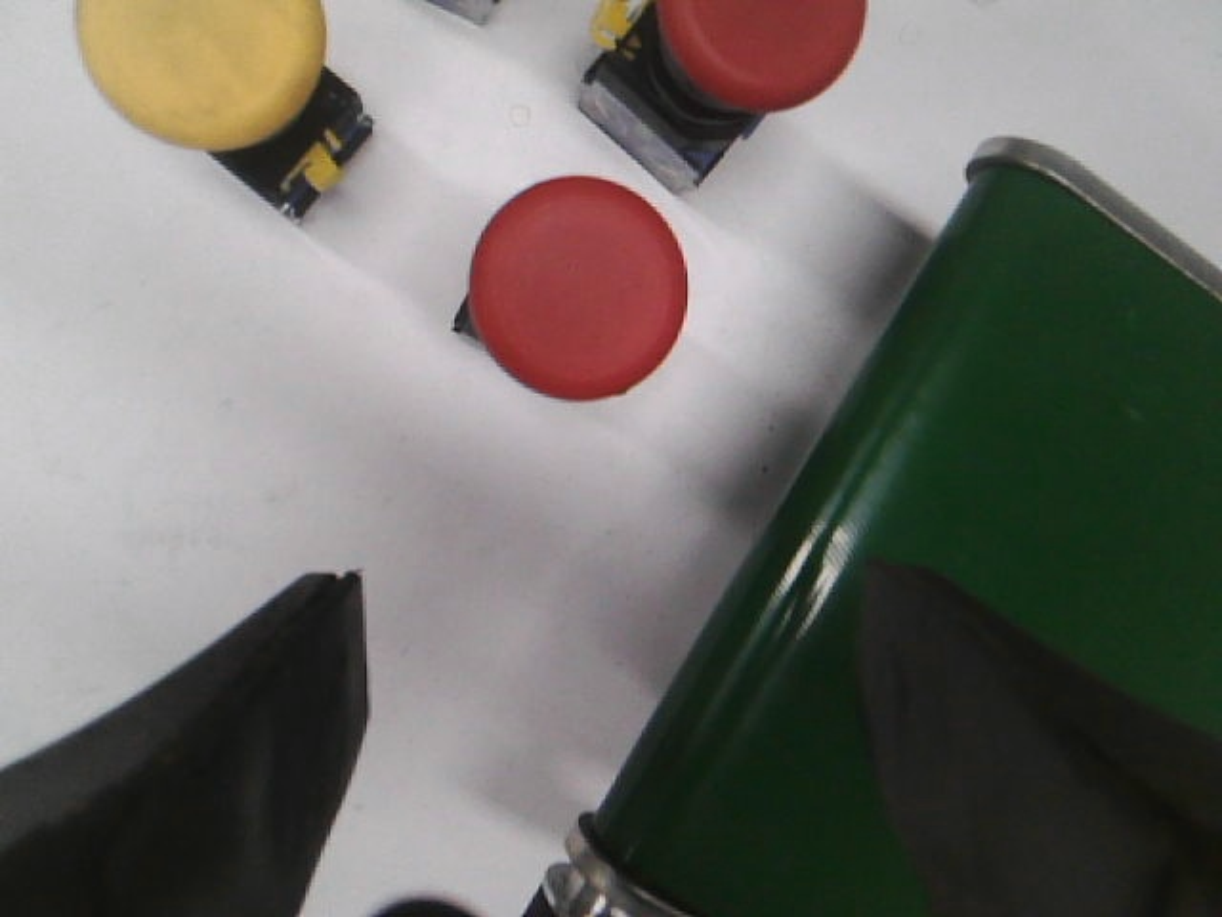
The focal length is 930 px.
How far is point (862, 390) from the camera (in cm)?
18.3
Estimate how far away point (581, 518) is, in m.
0.238
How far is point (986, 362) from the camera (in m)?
0.178
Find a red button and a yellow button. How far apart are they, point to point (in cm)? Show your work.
Red button: at (579, 272), depth ~ 16.2 cm
Yellow button: at (210, 75), depth ~ 15.1 cm
Gap across the image ~ 6.5 cm
Depth gap = 16.2 - 15.1 = 1.1 cm
Total distance = sqrt(gap across the image**2 + depth gap**2) = sqrt(6.5**2 + 1.1**2) = 6.6 cm
